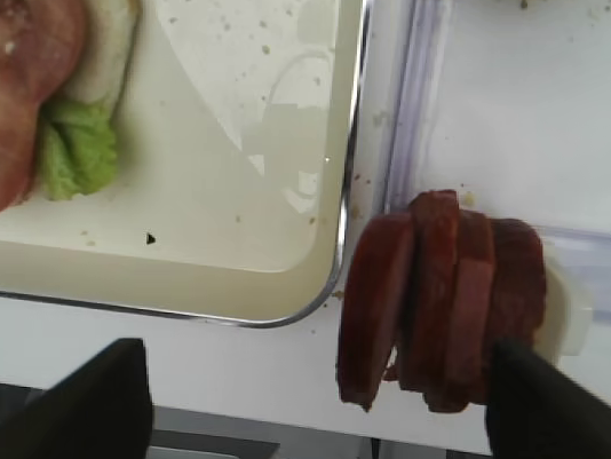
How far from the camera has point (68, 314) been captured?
23.6cm

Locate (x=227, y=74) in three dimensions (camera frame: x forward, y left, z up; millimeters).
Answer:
(193, 27, 53)

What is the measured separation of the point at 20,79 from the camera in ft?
0.561

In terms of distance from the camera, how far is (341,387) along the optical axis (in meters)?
0.140

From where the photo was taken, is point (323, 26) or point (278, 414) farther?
point (278, 414)

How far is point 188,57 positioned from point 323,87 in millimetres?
47

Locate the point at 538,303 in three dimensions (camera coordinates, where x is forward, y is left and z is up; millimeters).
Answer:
(151, -63, -20)

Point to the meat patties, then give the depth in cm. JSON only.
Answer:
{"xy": [444, 303], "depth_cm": 14.7}

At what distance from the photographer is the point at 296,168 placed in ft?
0.661

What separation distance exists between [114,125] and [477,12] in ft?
0.428

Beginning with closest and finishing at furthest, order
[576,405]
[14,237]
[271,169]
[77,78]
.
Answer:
[576,405] → [77,78] → [271,169] → [14,237]

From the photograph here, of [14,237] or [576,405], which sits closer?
[576,405]

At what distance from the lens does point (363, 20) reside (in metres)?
0.163

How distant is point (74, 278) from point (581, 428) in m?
0.182

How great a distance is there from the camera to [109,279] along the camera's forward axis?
8.37 inches

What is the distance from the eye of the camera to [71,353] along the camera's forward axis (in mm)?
243

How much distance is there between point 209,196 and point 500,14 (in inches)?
4.62

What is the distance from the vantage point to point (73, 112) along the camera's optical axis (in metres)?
0.184
